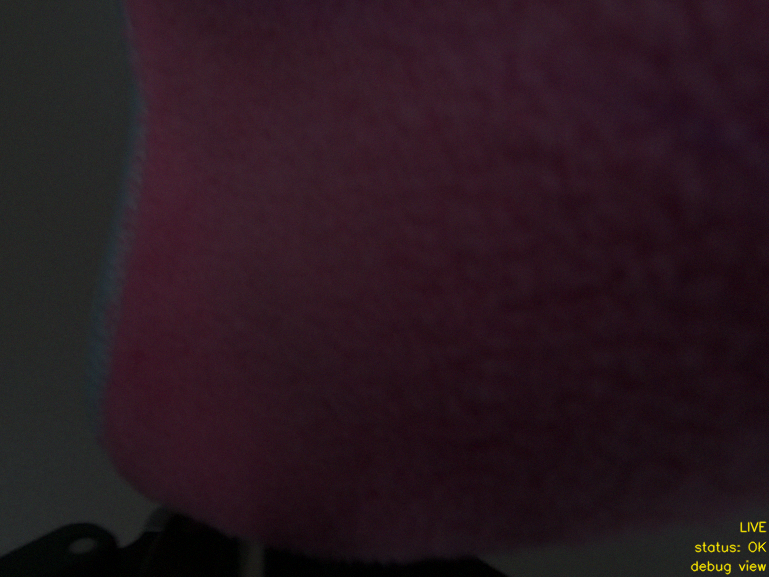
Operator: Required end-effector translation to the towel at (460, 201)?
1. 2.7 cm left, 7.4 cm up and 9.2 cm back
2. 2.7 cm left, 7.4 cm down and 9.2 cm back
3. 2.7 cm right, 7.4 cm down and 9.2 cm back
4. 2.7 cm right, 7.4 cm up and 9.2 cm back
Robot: 4.
